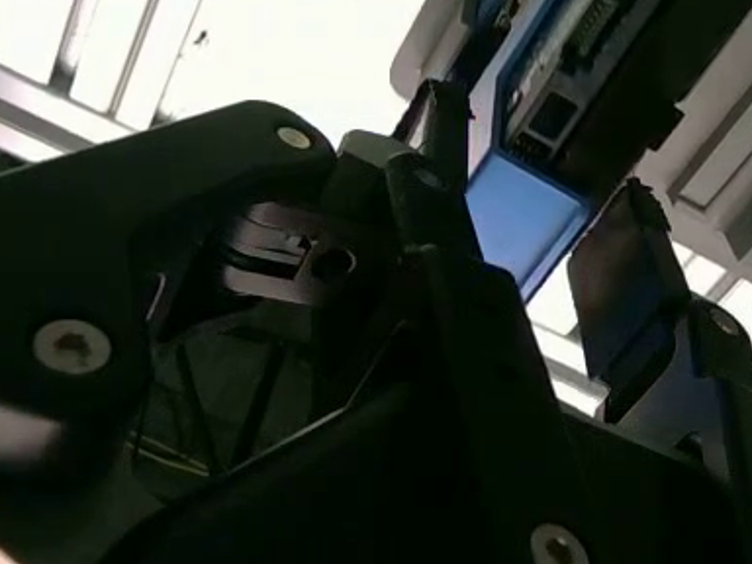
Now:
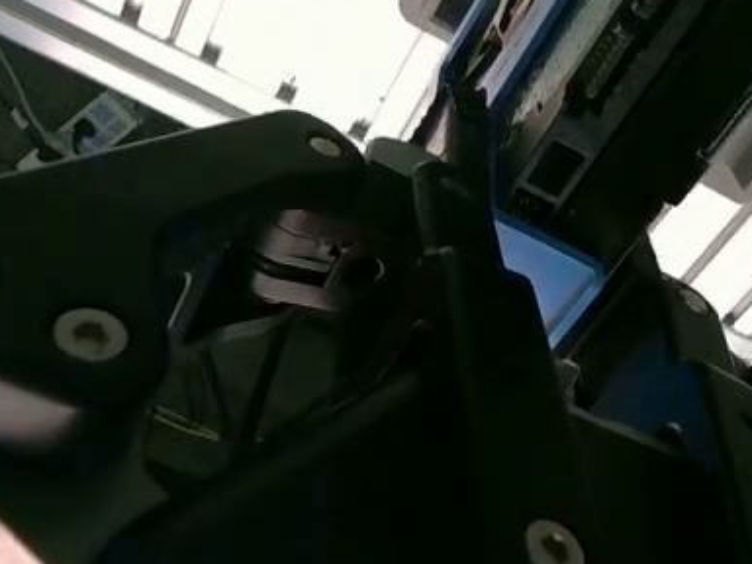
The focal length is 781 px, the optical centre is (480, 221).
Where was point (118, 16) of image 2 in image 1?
[45, 85]
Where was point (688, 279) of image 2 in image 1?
hidden
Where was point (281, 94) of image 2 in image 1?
hidden
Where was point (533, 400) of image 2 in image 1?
on the gripper
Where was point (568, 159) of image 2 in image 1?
moved
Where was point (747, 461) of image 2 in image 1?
on the gripper
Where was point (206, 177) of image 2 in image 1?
on the gripper
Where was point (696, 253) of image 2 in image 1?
hidden
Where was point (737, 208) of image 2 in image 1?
out of view
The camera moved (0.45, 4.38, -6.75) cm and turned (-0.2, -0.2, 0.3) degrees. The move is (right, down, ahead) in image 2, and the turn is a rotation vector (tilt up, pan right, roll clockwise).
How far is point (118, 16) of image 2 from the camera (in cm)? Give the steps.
In image 1: (45, 85)
Lens distortion: small
Corrected for the turn = (45, 85) rotated by (0.2, 0.2, -0.3) degrees = (48, 85)
Parallax in x = 48 - 118 = -70 px
Pixels from centre = 48 - 480 = -432 px
Depth = (focal length × move right - pixels from centre × move ahead) / parallax = (781 × 0.45 - (-432) × (-6.75)) / (-70) = (351.45 - 2916) / (-70) = -2564.55 / (-70) = 36.6 cm
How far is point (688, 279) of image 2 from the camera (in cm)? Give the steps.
In image 1: hidden, so can't triangulate
Depth ≈ 43.9 cm
